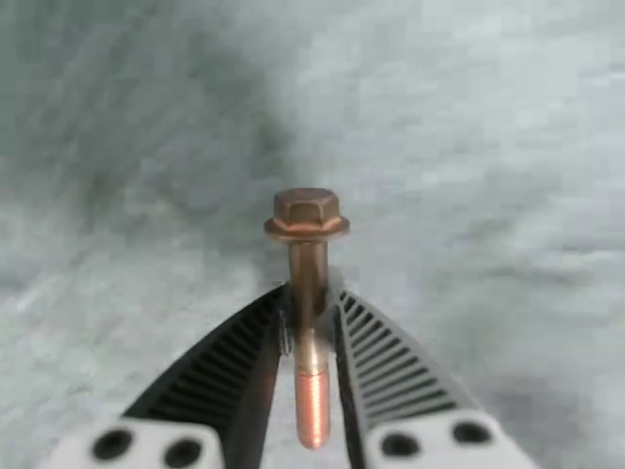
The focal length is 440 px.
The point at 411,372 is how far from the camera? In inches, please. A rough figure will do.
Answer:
About 3 inches
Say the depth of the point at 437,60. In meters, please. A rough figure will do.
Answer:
About 0.14 meters
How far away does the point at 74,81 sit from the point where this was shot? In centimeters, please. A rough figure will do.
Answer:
About 13 centimeters
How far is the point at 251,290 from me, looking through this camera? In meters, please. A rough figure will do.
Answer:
About 0.14 meters
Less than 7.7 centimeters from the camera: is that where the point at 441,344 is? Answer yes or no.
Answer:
No
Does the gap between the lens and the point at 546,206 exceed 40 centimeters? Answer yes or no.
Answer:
No
